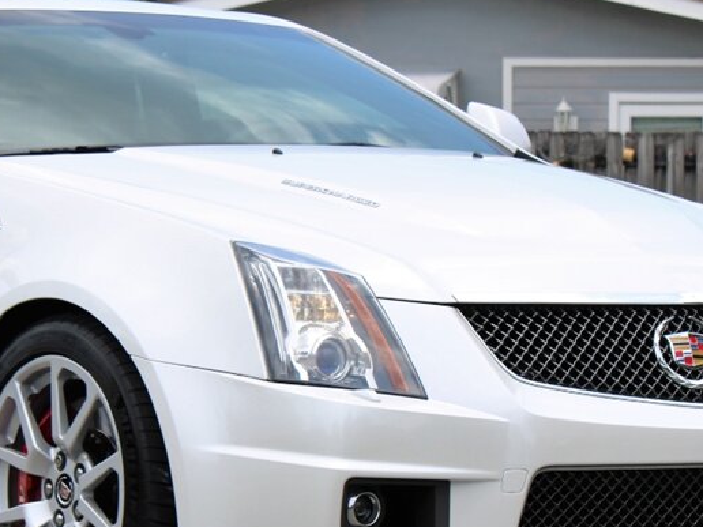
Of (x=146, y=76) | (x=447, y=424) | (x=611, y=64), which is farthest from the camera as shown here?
(x=611, y=64)

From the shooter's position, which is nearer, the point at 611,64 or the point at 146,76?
the point at 146,76

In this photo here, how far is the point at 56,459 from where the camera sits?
5.15 meters

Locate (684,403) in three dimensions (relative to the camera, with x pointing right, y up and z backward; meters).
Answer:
(0.67, -0.28, -5.00)

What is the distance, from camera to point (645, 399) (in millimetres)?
4960

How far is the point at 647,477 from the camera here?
16.3ft

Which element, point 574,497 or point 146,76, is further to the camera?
point 146,76

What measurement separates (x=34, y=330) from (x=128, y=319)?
32 centimetres

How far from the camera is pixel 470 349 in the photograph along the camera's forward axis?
15.8 ft

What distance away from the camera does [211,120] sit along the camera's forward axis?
6.08 meters

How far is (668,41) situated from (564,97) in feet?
3.21

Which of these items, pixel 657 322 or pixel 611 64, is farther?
pixel 611 64

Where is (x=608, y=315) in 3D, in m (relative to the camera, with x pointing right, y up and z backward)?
(0.52, -0.11, -4.98)

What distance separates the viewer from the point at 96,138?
5.80 metres

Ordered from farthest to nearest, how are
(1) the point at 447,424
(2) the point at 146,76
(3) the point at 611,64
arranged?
(3) the point at 611,64
(2) the point at 146,76
(1) the point at 447,424

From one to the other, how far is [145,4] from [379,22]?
14.1 meters

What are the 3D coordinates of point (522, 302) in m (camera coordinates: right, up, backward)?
(0.34, -0.08, -4.89)

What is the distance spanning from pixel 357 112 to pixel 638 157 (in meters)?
12.6

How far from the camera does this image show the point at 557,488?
16.1 ft

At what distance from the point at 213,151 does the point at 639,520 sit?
1.38 m

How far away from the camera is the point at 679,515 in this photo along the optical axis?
198 inches

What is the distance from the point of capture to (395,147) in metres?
6.25

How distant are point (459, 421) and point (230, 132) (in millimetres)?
1513
